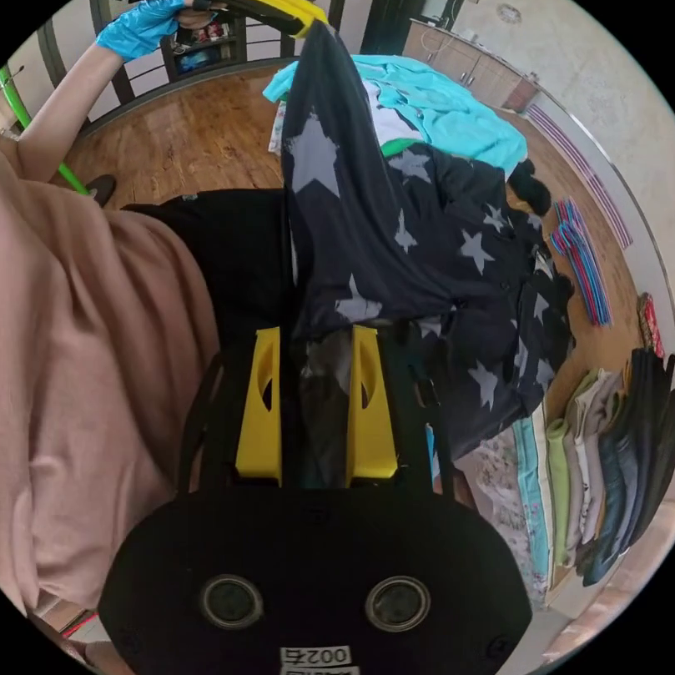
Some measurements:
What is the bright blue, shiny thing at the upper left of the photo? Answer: It is a glove worn on a person's hand.
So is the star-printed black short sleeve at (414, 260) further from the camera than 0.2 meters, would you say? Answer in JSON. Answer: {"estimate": true}
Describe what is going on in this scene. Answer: A gripper with yellow jaws is over a dark garment with grey stars, while a gloved hand at the top left is by another yellow tool that holds part of the garment up. More clothes lie in a pile behind it, and folded items are lined up on the right. A person in a dusty pink top is on the left.
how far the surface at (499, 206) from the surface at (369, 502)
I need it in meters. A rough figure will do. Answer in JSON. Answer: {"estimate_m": 0.61}
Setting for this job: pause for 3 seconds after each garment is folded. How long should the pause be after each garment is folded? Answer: 3 seconds
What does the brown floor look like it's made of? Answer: Wood or wood-look flooring
